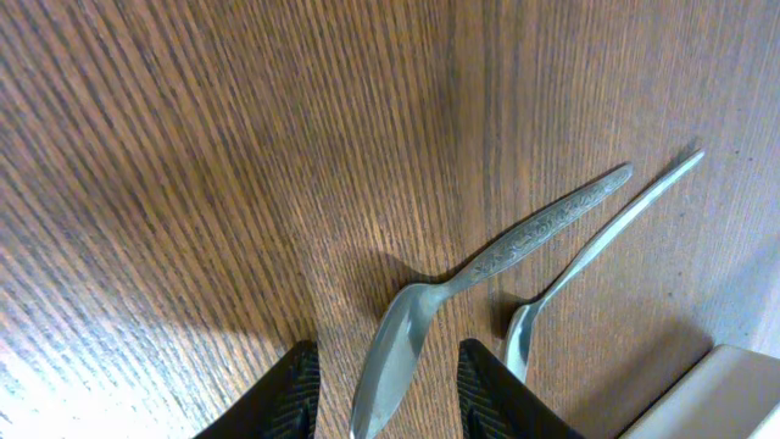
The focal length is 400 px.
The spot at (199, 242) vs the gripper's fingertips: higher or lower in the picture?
In the picture, the spot at (199, 242) appears higher than the gripper's fingertips.
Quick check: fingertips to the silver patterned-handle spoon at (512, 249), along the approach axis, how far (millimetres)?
Roughly 37 millimetres ahead of the tips.
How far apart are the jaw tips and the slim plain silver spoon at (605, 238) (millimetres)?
107 millimetres.
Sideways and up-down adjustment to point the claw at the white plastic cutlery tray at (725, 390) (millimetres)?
204 millimetres right and 125 millimetres down.
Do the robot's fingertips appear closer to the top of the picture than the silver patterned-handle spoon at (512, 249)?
No.
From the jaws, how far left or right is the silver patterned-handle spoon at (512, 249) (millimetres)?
39 millimetres right to line up with the silver patterned-handle spoon at (512, 249).
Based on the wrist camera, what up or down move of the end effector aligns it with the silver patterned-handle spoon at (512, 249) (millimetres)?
That's 9 millimetres up, gripper frame.
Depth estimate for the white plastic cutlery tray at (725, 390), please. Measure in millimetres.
238 millimetres from the camera.
